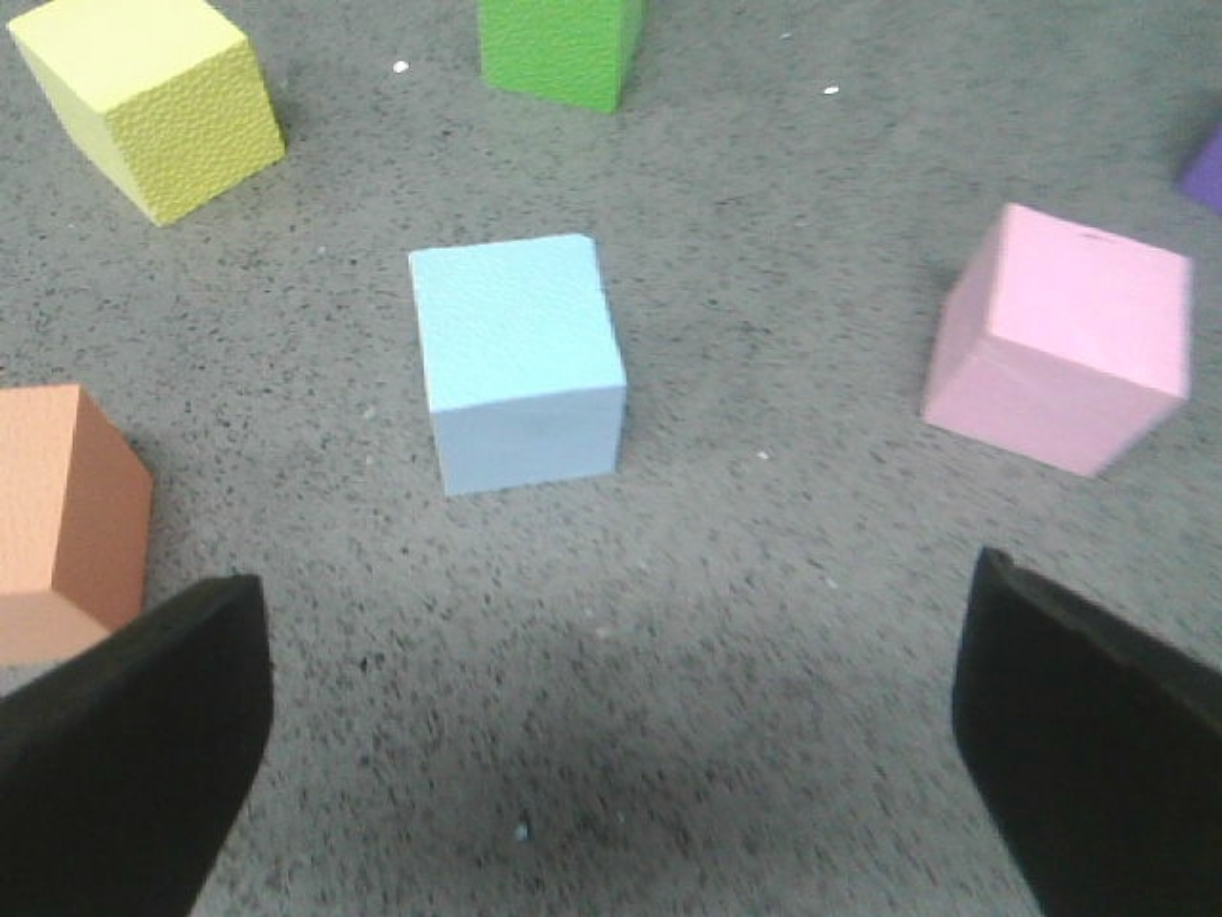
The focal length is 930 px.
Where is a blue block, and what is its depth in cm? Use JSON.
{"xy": [524, 371], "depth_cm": 27.8}
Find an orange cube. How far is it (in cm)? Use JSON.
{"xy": [73, 482], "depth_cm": 25.6}
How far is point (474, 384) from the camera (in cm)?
27.5
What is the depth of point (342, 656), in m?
0.29
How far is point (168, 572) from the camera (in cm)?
30.3
